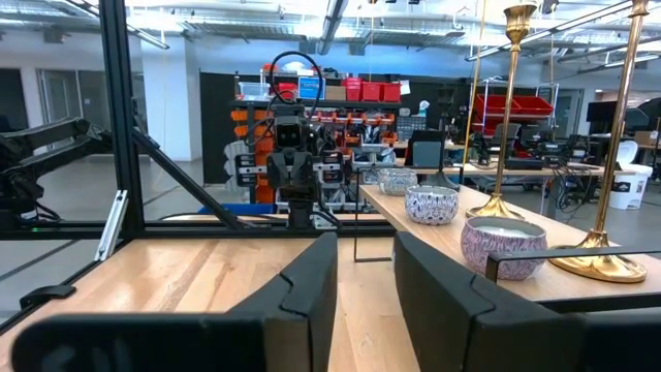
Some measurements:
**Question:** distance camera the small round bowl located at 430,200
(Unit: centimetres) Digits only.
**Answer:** 37.2

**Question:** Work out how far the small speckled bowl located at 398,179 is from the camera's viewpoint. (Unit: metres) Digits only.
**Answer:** 0.514

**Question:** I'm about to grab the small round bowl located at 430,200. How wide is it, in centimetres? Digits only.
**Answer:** 5.9

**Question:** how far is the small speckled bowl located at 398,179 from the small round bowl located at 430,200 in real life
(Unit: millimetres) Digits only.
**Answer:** 145

